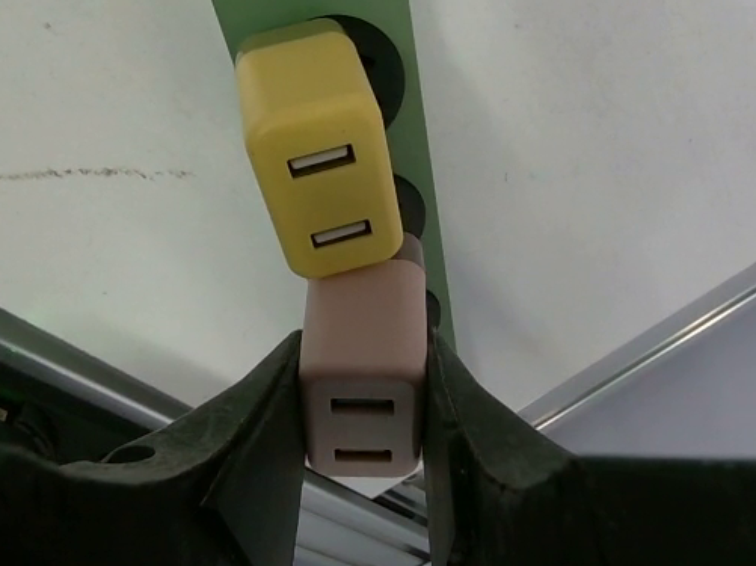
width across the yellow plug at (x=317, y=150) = 2.5 centimeters
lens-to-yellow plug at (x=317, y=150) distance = 11.0 centimeters
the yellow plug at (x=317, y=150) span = 5.6 centimeters
